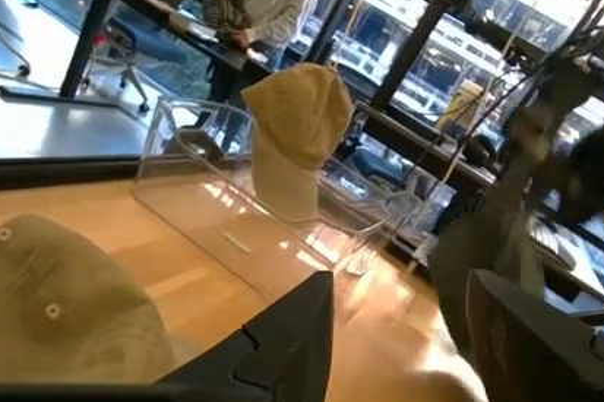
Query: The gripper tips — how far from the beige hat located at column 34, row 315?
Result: 242 mm from the fingertips.
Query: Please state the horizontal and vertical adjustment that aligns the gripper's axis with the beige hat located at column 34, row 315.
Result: Go 186 mm to the left and 88 mm down.
